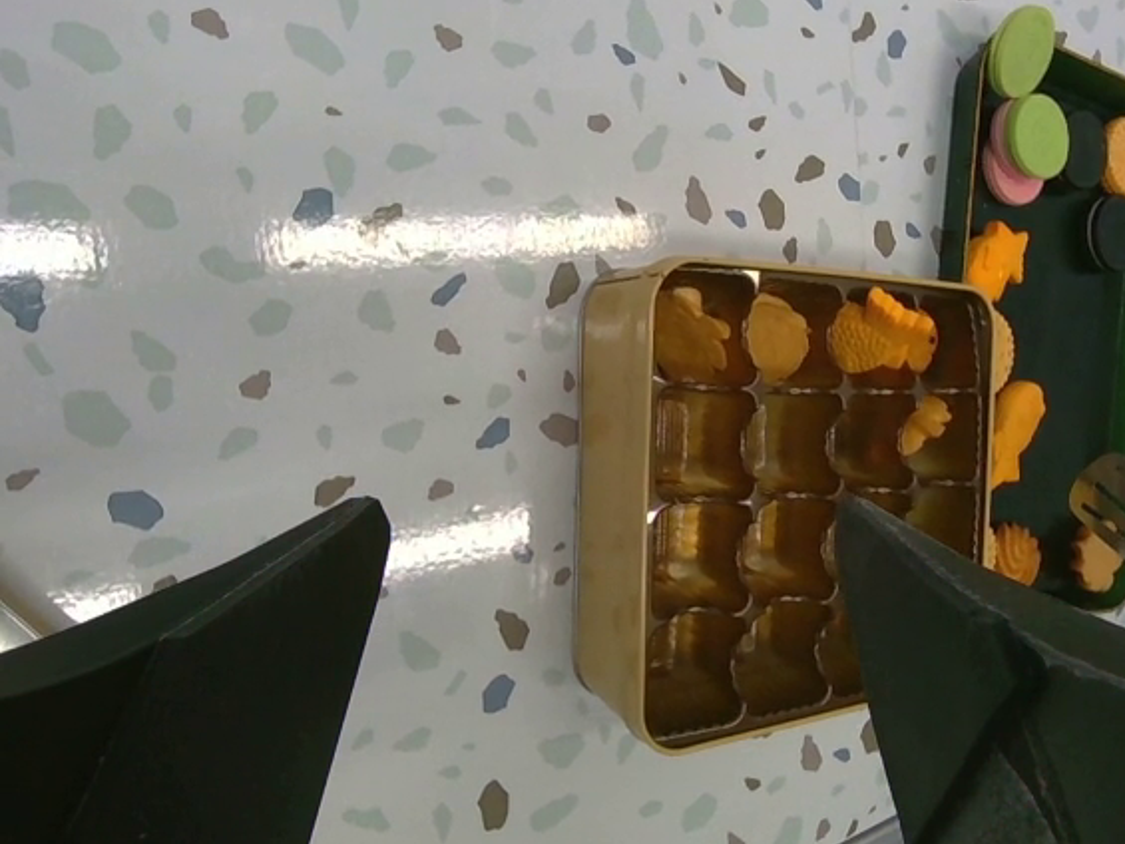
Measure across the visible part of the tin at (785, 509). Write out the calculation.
True size ~ 18.0 cm
Opposite edges: (780, 728), (792, 268)
Apparent size = sqrt((792 - 780)**2 + (728 - 268)**2) = 460 px
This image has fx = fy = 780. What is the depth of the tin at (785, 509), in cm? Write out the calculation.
Depth = focal length * true size / apparent size = 780 * 18.0 / 460 = 30.5 cm
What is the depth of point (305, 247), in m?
0.267
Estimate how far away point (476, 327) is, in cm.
29.6
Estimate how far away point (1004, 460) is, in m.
0.415
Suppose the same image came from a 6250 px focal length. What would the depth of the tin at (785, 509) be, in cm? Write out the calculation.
Depth = focal length * true size / apparent size = 6250 * 18.0 / 460 = 244.6 cm
